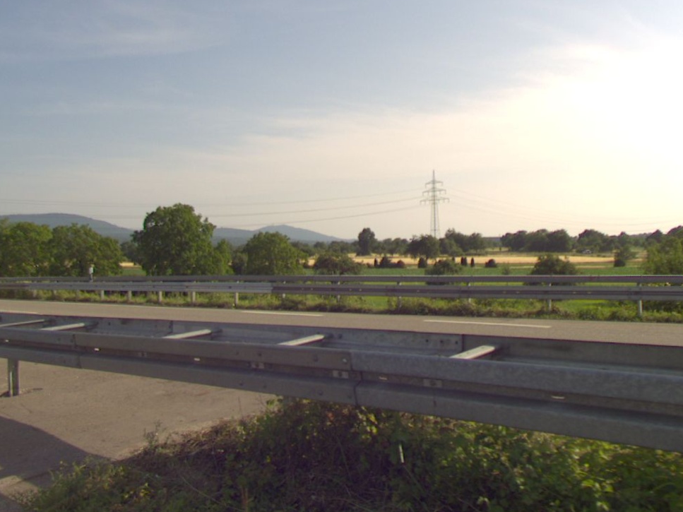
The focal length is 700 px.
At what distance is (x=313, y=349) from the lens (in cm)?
1070

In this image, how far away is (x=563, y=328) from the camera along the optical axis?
14.2m

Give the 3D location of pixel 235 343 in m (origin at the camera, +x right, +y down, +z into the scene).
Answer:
(-1.73, 1.40, 11.52)

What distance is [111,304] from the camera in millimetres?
27507

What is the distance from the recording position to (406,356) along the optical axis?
9501 mm

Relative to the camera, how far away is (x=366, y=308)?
2178cm

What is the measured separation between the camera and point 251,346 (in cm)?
1104

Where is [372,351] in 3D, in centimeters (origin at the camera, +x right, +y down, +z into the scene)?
(45, 134, 1020)

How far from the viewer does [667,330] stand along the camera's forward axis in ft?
43.8

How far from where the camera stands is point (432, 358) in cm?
931

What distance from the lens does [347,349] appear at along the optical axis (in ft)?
34.0
